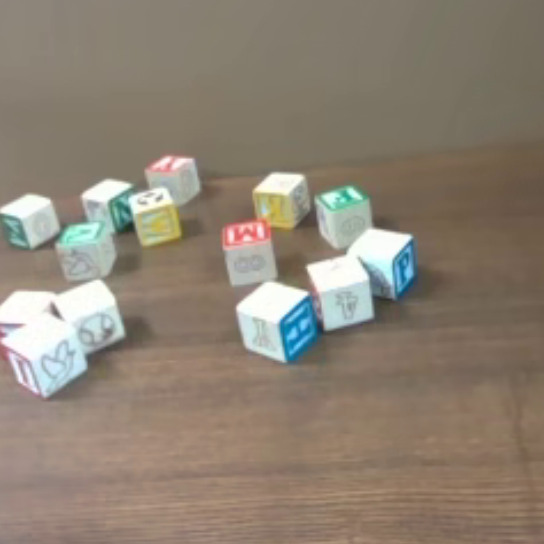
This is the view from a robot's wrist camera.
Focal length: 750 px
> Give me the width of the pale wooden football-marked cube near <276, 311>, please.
4.2cm
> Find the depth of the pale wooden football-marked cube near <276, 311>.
40.2cm
